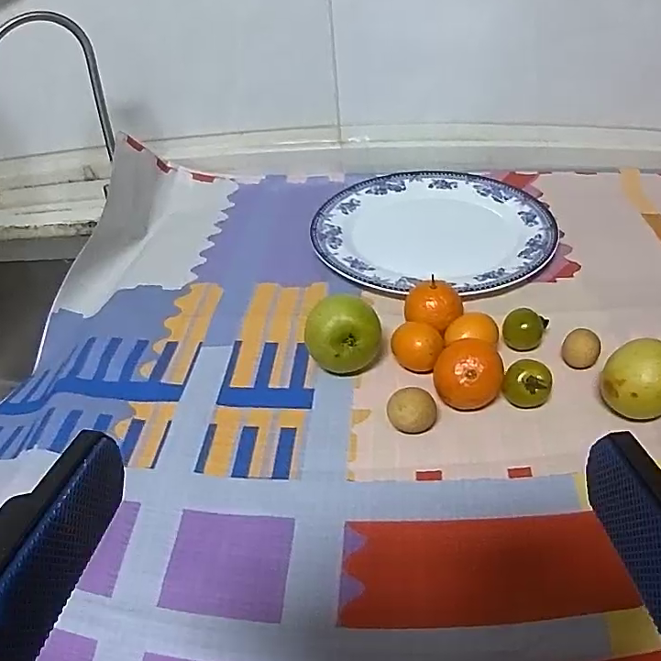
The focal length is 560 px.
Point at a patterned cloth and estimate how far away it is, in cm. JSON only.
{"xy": [323, 614], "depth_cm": 22.3}
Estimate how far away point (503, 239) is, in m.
0.484
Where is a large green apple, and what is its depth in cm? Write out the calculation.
Position in the image: (343, 329)
Endpoints: (343, 294), (343, 374)
Apparent size = 374 - 294 = 80 px
True size ≈ 5.0 cm
Distance = focal length × true size / apparent size = 560 × 5.0 / 80 = 35.0 cm
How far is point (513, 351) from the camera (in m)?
0.367
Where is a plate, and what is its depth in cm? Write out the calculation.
Position in the image: (389, 234)
Endpoints: (311, 234), (557, 231)
Apparent size = √((557 - 311)² + (234 - 231)²) = 246 px
True size ≈ 21.8 cm
Distance = focal length × true size / apparent size = 560 × 21.8 / 246 = 49.6 cm
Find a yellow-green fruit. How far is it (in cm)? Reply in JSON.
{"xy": [638, 379], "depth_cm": 28.7}
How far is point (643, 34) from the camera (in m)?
0.502
